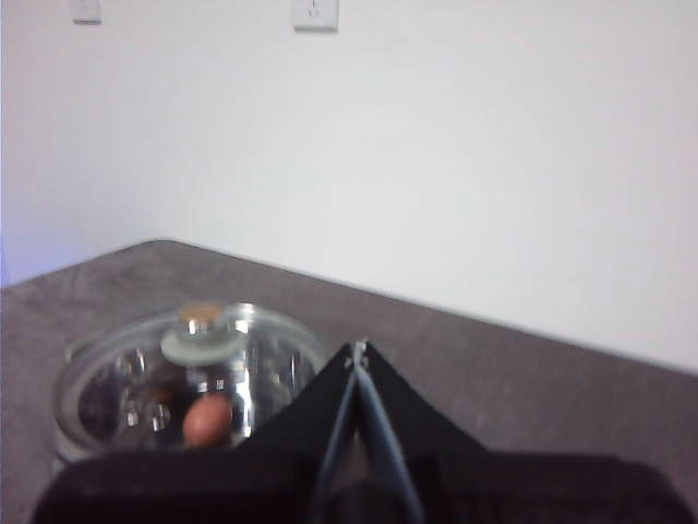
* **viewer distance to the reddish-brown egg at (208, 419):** 46.3 centimetres
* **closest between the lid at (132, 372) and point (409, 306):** the lid at (132, 372)
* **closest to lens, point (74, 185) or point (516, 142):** point (516, 142)
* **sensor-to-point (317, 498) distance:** 7.5 centimetres
